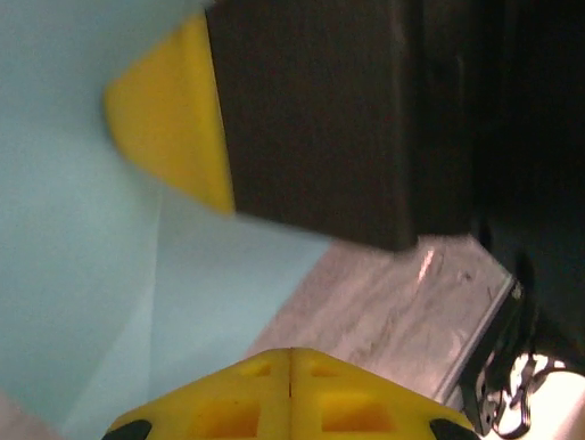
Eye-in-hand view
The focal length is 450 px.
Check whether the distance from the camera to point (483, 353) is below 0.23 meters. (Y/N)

N

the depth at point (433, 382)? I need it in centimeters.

About 26 centimeters

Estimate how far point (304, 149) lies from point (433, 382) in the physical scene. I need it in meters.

About 0.22 meters

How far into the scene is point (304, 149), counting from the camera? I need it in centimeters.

About 8 centimeters

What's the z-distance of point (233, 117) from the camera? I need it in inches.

About 3 inches

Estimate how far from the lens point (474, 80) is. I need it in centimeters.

About 8 centimeters

